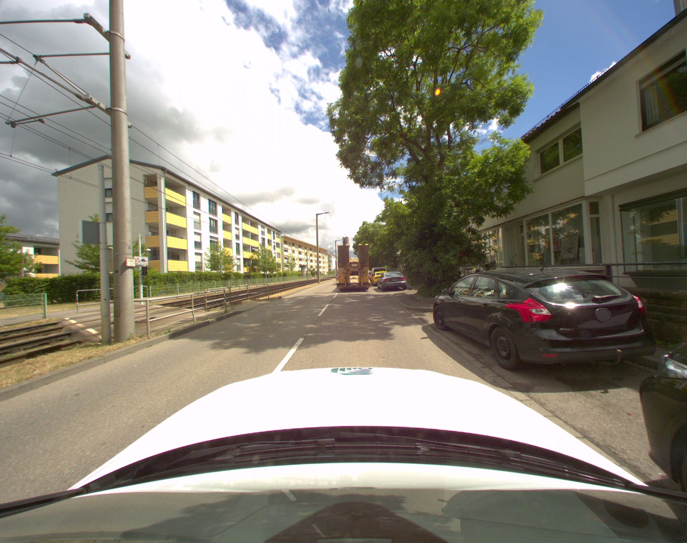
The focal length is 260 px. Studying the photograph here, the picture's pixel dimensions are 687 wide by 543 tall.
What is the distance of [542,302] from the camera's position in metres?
3.35

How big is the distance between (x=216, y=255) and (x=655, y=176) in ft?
131

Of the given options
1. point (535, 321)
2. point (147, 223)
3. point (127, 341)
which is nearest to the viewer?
point (535, 321)

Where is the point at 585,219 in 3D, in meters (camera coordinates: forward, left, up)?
(8.77, -8.07, 1.68)

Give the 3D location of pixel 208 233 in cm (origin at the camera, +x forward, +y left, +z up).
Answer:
(3746, 2032, 517)

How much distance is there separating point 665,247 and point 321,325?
10866 millimetres

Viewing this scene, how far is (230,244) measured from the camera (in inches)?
1744

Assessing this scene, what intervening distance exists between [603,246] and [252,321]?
11948mm

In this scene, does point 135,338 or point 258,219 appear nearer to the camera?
point 135,338

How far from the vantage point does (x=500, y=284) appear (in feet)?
13.7

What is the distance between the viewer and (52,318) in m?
10.8

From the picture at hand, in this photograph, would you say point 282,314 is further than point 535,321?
Yes

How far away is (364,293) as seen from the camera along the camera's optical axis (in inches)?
705

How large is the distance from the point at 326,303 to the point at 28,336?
385 inches

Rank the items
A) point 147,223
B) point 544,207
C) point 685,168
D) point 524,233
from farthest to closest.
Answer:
point 147,223 > point 524,233 > point 544,207 > point 685,168

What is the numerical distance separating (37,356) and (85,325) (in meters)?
4.28

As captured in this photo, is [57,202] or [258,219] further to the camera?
[258,219]

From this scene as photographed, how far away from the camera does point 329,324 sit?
7.34 m

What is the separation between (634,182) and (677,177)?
30.3 inches

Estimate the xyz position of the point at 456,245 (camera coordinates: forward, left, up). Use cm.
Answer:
(1070, -449, 98)

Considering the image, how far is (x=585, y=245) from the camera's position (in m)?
8.76

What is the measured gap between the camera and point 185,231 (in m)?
32.6

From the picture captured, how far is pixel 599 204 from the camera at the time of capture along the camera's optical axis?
8746 mm
